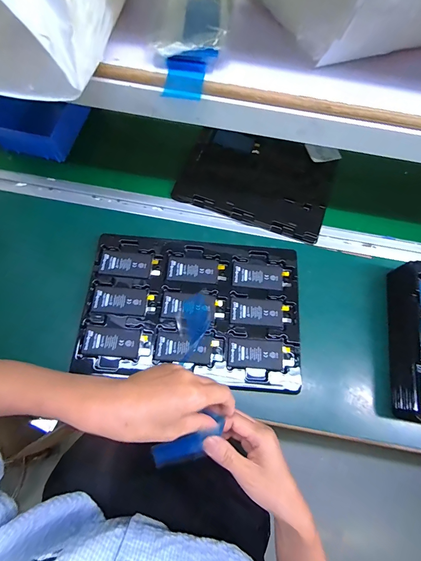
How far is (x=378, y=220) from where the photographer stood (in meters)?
0.594

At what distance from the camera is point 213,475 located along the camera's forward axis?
45.5 centimetres

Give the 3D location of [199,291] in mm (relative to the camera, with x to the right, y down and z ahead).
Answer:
(-17, 18, 469)

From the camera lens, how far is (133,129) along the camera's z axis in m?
0.672

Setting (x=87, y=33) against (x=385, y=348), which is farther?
(x=385, y=348)

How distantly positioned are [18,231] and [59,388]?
64.2cm

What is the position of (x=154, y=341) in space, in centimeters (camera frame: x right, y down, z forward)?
(-8.5, 9.1, 43.9)

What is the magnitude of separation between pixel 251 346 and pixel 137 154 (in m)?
0.538

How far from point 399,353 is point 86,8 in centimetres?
56.3

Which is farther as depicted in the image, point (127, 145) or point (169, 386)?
point (127, 145)

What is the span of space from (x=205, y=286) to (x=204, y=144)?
0.959ft

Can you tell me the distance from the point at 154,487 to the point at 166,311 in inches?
10.29

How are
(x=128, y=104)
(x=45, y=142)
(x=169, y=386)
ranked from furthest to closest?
(x=45, y=142)
(x=128, y=104)
(x=169, y=386)

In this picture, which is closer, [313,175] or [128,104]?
[128,104]

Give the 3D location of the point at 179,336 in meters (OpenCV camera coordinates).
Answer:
(-0.047, 0.084, 0.442)

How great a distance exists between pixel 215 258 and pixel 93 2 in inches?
13.09

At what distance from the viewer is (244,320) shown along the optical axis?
455 millimetres

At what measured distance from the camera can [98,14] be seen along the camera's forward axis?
0.925 feet

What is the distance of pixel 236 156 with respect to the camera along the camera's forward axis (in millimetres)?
573

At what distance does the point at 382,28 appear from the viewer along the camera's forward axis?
313 mm

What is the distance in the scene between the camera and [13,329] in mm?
871

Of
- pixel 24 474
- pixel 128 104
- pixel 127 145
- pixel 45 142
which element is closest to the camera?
pixel 128 104

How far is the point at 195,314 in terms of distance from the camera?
1.497ft
